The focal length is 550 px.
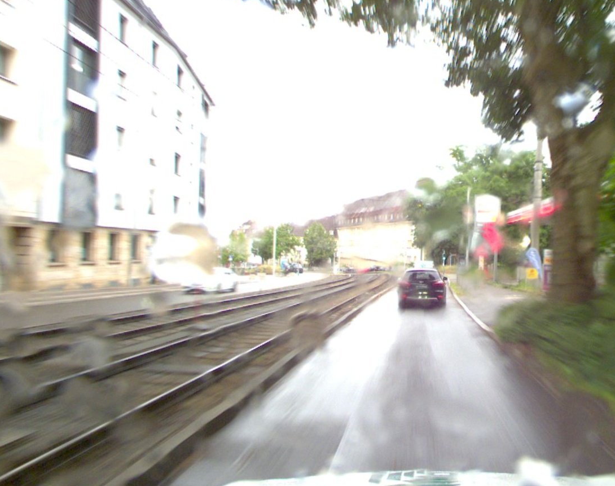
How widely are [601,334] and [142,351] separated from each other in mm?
7652

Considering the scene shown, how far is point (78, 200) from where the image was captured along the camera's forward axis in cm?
2972

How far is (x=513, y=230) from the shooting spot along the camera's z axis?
57.1m

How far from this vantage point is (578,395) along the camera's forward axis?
5.39 meters

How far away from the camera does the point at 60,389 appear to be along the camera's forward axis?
7.08m

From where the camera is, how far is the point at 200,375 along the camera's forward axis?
7518 mm

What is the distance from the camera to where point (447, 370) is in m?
7.48

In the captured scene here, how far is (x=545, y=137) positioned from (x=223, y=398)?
21.3 feet

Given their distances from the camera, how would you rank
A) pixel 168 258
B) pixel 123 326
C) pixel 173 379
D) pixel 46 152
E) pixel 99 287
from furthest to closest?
pixel 168 258, pixel 99 287, pixel 46 152, pixel 123 326, pixel 173 379

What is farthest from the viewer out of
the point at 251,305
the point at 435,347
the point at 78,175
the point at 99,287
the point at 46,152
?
the point at 99,287

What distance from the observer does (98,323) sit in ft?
46.5

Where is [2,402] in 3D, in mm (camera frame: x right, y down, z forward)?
(-3039, 1636, 6264)

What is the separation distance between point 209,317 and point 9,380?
28.5 feet

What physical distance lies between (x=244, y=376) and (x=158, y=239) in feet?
105

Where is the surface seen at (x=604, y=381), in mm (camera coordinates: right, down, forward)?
(3141, 1438, 5249)

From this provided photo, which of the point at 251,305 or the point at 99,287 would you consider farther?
the point at 99,287

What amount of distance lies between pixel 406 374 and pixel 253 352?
10.5ft

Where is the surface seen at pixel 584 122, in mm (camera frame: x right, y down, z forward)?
(4695, -2021, 8608)

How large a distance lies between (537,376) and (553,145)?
3.95 metres

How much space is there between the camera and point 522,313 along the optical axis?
8.24 m

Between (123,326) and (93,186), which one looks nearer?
(123,326)

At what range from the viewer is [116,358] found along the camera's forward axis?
841 cm

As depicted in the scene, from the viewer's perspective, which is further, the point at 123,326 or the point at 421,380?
the point at 123,326
